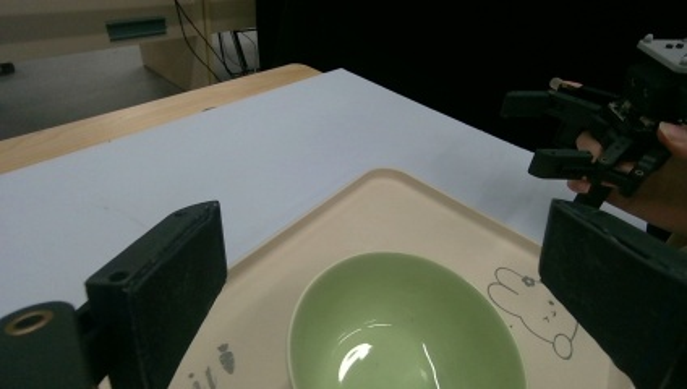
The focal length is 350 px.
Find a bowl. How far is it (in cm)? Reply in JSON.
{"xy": [405, 333], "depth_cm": 24.3}
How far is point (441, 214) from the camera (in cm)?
36.2
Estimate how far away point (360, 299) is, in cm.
23.4
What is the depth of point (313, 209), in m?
0.320
